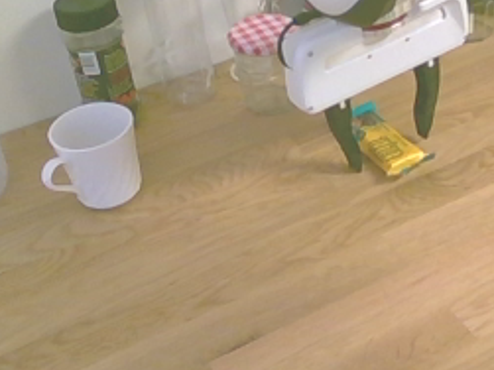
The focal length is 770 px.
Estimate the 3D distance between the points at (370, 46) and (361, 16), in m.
0.176
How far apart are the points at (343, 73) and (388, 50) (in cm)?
5.2
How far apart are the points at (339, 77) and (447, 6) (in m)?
0.132
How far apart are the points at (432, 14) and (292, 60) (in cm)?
15.1
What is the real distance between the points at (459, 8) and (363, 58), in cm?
11.3
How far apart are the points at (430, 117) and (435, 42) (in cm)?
9.1
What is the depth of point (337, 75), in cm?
72.9
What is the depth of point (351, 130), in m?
0.779
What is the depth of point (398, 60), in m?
0.758
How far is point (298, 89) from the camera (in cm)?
71.8
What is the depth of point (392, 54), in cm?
75.1
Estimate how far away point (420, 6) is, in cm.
73.0
